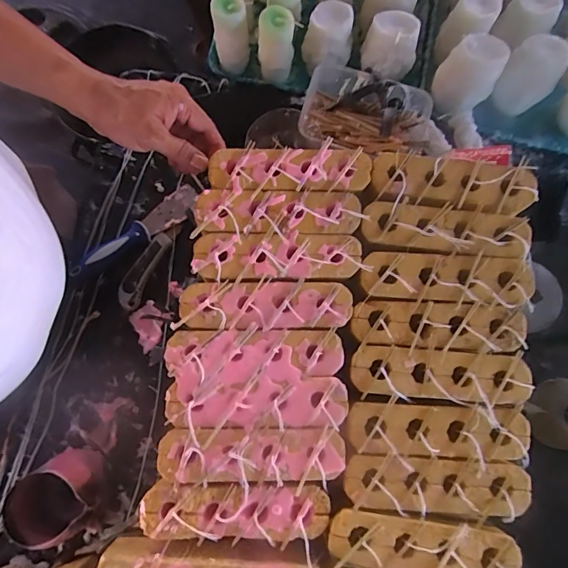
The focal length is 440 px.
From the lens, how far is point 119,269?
634 millimetres

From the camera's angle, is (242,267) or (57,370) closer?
(242,267)

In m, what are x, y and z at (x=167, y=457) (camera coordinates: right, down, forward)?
(-0.102, 0.153, 0.387)

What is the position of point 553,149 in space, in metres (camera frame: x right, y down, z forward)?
(0.431, -0.215, 0.706)

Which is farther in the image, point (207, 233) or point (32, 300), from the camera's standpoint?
point (207, 233)

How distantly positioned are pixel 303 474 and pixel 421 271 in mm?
217

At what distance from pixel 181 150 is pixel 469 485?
41.8 centimetres

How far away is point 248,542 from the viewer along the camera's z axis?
39.4cm

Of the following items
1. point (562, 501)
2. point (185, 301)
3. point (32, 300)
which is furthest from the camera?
point (562, 501)

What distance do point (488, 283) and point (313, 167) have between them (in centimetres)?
20.4

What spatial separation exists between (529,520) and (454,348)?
1.283 metres

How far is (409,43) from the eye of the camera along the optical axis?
66.3 cm

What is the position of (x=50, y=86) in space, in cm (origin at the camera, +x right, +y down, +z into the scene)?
(-22.1, -18.6, 41.6)

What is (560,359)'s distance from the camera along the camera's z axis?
1393 millimetres

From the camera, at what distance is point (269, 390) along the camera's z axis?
405mm

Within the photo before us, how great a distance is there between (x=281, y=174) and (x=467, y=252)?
197 millimetres

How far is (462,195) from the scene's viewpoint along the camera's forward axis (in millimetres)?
442

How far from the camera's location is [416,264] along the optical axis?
0.429 m

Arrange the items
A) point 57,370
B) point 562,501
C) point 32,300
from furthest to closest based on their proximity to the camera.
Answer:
point 562,501, point 57,370, point 32,300

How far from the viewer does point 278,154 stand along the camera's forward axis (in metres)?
0.446

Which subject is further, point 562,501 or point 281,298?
point 562,501

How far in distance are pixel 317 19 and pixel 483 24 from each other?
248 millimetres

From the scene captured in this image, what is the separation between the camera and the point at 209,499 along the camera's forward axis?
15.11 inches
